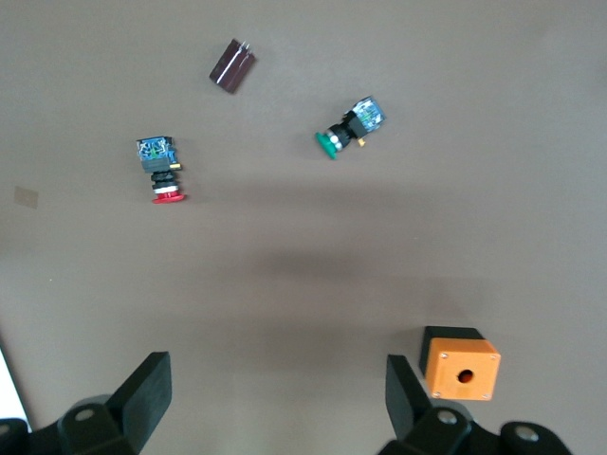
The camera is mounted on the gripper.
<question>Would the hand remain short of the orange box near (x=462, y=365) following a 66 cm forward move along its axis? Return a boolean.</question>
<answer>False</answer>
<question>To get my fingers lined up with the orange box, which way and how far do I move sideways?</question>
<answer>Just about 21.3 cm right.</answer>
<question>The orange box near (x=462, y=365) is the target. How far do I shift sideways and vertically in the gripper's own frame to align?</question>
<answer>The gripper should go 21.3 cm right and 14.8 cm down.</answer>
